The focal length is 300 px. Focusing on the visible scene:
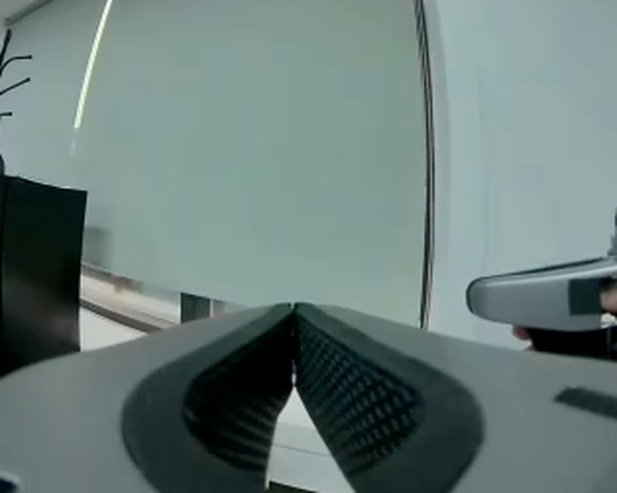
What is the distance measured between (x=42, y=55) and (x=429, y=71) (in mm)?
2526

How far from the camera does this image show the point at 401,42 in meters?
0.915

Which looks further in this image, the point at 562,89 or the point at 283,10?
the point at 283,10

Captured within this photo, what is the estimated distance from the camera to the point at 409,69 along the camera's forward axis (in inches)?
36.42

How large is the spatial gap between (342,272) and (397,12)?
3.385ft

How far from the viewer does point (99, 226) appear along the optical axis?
4.245ft

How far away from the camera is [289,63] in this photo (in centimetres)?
101.4

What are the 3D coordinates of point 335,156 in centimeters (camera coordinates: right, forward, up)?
(9.8, 102.2, 32.0)

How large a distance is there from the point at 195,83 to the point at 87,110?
0.744m

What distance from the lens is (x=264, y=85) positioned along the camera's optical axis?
104.6cm

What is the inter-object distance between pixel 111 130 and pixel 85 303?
981mm

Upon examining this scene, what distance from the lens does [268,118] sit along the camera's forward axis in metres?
1.058

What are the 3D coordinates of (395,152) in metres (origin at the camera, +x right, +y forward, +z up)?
(0.311, 0.977, 0.319)

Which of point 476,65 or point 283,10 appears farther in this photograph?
point 283,10

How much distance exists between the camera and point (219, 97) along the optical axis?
3.578ft

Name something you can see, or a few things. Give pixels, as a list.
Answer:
- black cabinet [20, 270]

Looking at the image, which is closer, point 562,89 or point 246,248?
point 562,89

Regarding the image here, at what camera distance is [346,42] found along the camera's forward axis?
0.957 m
